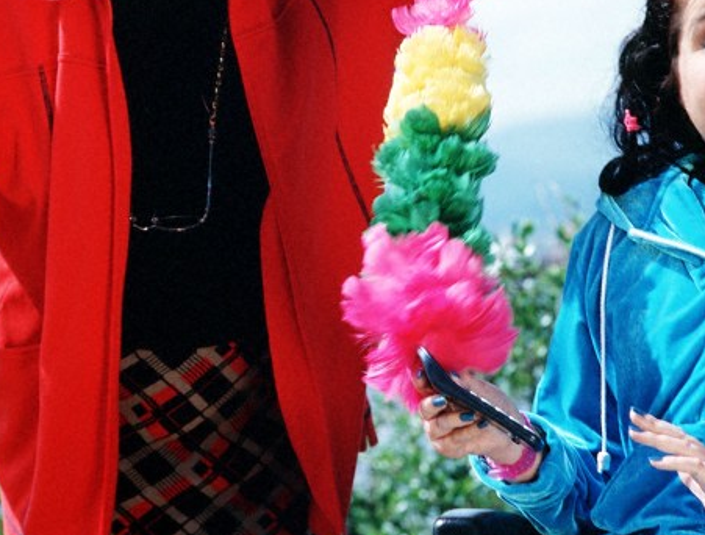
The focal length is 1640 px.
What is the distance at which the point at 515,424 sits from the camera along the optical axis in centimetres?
249

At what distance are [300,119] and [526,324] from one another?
51.4 inches

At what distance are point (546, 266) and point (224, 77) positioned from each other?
144cm

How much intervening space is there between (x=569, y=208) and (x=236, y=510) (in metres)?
1.54

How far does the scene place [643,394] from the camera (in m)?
2.69

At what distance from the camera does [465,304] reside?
2.45 metres

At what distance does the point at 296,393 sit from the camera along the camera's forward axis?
2.84 metres

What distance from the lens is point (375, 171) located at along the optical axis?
2671mm

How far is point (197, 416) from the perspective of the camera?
9.57 feet

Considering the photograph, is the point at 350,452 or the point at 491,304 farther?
the point at 350,452

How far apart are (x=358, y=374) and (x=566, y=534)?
18.7 inches

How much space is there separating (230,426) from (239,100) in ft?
1.89

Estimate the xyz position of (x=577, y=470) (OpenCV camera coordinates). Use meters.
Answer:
(0.37, 0.33, 2.68)

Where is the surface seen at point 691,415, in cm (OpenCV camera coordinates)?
(54, 23, 260)

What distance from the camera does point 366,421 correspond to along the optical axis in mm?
3001

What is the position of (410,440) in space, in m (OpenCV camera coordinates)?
(0.15, 0.44, 4.18)

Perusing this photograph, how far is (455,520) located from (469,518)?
0.09 ft

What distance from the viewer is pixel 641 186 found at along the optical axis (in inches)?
112

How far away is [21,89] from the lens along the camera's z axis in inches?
110
